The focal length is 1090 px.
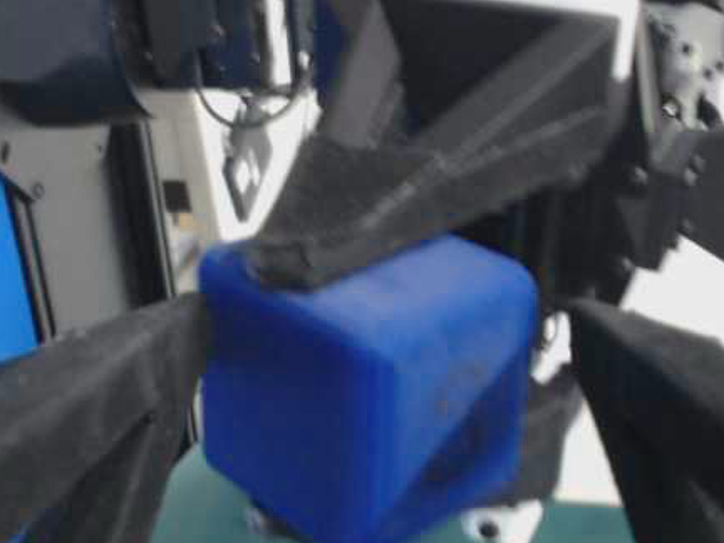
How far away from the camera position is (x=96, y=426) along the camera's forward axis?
0.367 ft

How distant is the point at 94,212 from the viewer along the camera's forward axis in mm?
727

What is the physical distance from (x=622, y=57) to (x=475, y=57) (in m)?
0.029

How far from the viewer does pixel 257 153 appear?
109.1 cm

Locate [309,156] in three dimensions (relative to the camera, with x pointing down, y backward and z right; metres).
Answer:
(-0.019, -0.183, -0.009)

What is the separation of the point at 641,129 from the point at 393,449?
0.124 metres

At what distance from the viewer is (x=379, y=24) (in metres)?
0.221

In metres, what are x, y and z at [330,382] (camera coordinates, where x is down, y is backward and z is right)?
(0.016, -0.153, -0.004)

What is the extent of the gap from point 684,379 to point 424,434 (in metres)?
0.057

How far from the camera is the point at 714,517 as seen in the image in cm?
12.4

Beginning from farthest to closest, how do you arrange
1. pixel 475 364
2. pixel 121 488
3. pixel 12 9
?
1. pixel 12 9
2. pixel 475 364
3. pixel 121 488

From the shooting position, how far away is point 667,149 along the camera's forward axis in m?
0.259

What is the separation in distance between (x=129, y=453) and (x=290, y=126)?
42.43 inches

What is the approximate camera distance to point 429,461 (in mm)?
164

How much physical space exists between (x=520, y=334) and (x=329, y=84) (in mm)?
66

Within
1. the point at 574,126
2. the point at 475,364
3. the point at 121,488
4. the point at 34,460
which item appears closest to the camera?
the point at 34,460

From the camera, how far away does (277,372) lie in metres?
0.160

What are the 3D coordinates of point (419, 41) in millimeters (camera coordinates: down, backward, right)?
(-47, -224, 12)

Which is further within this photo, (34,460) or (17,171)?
(17,171)

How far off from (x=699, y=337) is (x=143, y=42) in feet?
1.654

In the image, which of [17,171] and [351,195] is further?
[17,171]

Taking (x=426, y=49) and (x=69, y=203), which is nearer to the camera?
(x=426, y=49)

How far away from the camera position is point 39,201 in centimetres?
65.0
